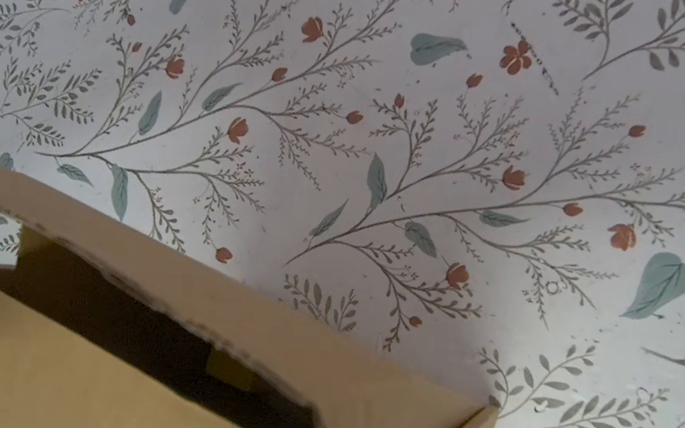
From the camera, how far is the surface at (63, 365) (millimetres)? About 149 mm
From where this photo was taken, how far away is the surface at (593, 214) (millimetres)? About 250 mm
Is the surface at (91, 109) less than 900 mm away from where the picture was taken? Yes
distance camera the surface at (441, 292)
In millimetres, please. About 273 mm
Could you estimate how far the surface at (607, 89) is from the camera (millimetres)? About 259 mm
